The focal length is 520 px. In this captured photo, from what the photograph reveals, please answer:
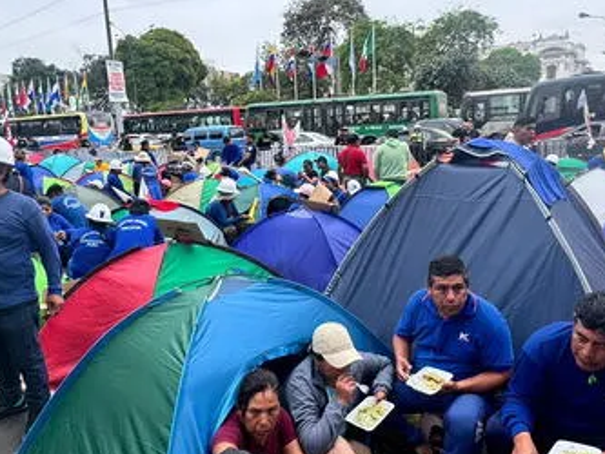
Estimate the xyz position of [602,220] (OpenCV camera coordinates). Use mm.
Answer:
(3912, -86, 6657)

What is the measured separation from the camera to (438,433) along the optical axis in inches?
119

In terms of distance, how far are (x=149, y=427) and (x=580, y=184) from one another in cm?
677

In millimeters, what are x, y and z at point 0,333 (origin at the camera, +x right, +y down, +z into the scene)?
(-1981, 697, 3442)

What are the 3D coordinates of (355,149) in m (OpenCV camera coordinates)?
(0.99, -1.45, 9.64)

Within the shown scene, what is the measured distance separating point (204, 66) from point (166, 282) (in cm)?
4451

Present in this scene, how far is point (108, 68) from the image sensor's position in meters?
12.8

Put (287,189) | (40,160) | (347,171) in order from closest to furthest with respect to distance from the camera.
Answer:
(287,189) → (347,171) → (40,160)

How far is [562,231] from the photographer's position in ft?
12.1

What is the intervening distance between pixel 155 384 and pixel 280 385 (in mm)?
760

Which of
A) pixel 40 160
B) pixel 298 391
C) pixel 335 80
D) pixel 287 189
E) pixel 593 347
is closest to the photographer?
pixel 593 347

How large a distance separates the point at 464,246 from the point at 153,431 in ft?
8.45

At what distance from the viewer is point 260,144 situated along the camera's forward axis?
15940 mm

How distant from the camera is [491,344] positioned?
119 inches

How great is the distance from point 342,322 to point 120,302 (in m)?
1.74

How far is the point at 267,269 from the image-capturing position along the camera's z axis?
4388 millimetres

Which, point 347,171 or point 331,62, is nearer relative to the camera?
point 347,171

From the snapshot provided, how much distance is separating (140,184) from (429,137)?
1432cm

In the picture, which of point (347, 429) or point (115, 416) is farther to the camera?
point (347, 429)

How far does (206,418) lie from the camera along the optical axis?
8.34 feet

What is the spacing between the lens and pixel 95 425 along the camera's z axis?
2.64 meters

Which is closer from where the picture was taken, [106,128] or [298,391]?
[298,391]

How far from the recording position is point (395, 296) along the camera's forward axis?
407 centimetres
